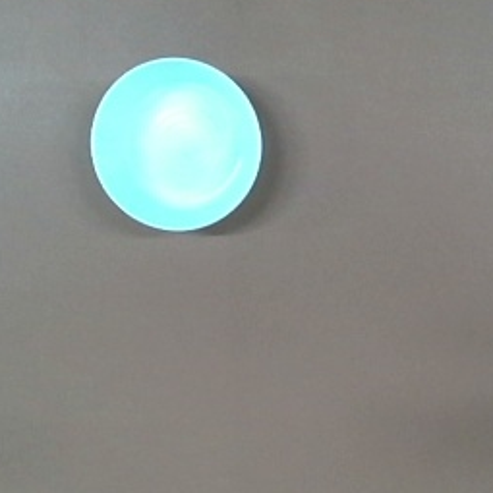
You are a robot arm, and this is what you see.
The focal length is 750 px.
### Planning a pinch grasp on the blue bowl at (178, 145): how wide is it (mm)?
Around 122 millimetres, I'd say.

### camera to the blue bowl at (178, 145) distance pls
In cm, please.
Roughly 55.5 centimetres.

